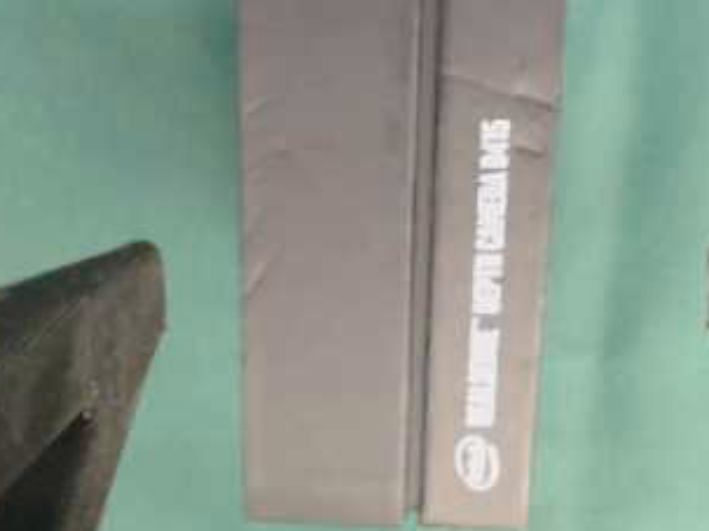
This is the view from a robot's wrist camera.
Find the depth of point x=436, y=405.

27.7 centimetres

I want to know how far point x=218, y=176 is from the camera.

35.8 centimetres

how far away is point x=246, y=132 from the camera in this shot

25.7 centimetres

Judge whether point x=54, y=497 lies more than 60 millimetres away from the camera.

Yes

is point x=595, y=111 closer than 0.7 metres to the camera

Yes

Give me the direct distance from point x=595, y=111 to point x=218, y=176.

8.9 centimetres

